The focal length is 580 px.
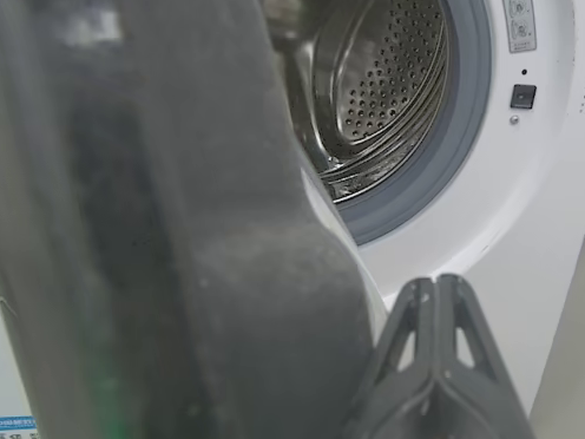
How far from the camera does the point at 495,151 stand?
1.757 ft

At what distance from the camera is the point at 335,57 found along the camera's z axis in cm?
86.8

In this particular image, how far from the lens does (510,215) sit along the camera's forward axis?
553mm

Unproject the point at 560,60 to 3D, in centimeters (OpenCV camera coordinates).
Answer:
(23.5, -14.4, 48.9)

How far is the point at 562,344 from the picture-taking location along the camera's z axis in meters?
0.911

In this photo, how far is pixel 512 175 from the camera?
1.785ft

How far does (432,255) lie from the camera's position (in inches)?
22.98

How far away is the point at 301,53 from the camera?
0.866 m

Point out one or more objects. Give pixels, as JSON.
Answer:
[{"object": "door", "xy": [156, 299]}]

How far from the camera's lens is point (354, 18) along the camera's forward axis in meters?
0.842
